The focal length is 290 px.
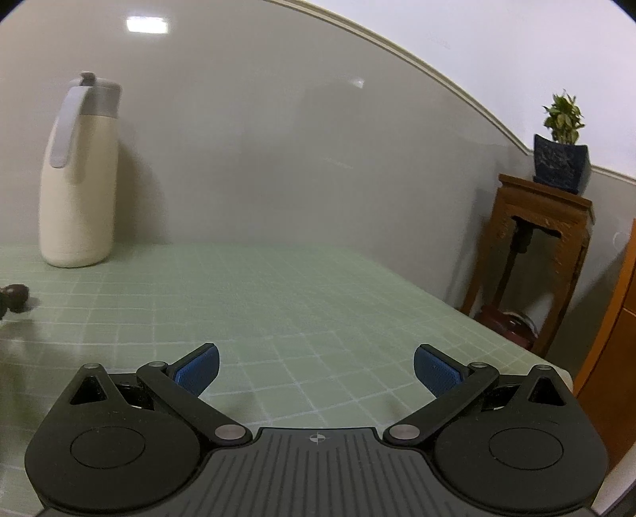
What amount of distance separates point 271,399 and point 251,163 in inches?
17.52

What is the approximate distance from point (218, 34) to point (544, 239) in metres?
1.23

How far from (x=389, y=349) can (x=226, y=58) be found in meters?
0.55

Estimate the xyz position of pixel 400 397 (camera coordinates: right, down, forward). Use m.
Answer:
(0.072, 0.107, 0.235)

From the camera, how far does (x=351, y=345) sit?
1.003ft

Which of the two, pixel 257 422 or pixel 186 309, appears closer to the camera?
pixel 257 422

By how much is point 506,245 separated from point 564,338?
0.44 meters

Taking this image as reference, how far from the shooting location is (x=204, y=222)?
1.715 feet

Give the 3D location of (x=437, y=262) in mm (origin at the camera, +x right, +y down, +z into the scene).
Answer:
(376, -34, 874)

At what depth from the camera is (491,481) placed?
3.7cm

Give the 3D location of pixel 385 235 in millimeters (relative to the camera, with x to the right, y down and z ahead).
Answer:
(173, -96, 737)

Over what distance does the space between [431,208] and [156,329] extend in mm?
755

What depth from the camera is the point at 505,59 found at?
2.456 feet

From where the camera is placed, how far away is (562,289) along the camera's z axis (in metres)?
0.60

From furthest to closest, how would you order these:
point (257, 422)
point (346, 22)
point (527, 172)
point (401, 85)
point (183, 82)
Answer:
1. point (527, 172)
2. point (401, 85)
3. point (346, 22)
4. point (183, 82)
5. point (257, 422)

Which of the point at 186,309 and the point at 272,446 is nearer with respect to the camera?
the point at 272,446

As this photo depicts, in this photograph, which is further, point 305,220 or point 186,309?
point 305,220

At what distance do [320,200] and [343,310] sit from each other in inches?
12.10

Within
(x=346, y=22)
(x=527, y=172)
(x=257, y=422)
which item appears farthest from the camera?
(x=527, y=172)

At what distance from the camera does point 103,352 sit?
195 mm

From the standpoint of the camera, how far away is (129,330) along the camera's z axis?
0.24m

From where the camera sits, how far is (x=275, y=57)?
0.46 m

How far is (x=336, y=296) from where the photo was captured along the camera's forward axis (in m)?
0.43
